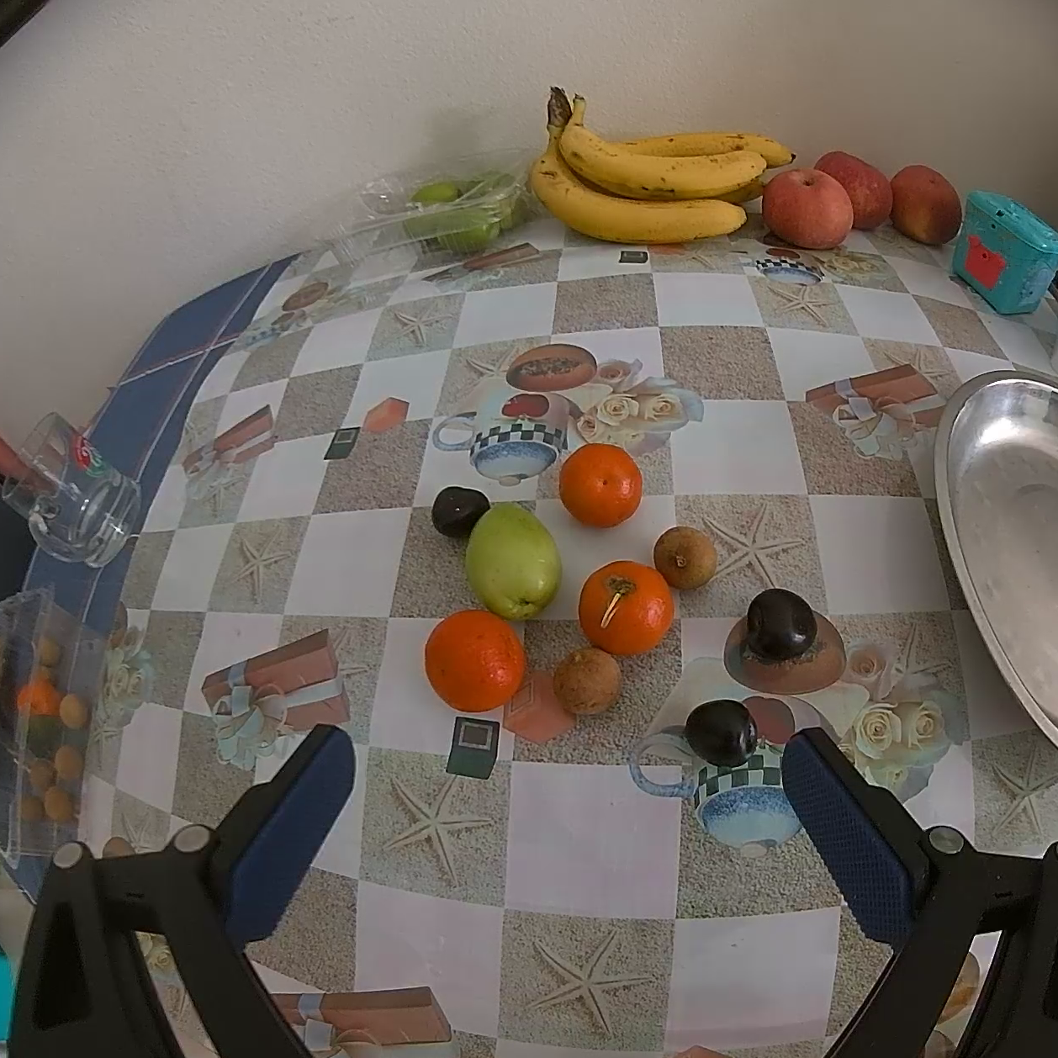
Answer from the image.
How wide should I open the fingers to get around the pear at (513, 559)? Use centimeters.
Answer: Roughly 4.5 centimetres
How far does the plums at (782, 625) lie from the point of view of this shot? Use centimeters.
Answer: Roughly 18.8 centimetres
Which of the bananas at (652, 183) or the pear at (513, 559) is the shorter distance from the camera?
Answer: The pear
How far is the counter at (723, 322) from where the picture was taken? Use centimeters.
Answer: Roughly 28.6 centimetres
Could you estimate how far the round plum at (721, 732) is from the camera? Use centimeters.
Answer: Roughly 17.1 centimetres
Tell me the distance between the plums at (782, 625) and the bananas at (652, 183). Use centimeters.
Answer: Roughly 33.3 centimetres
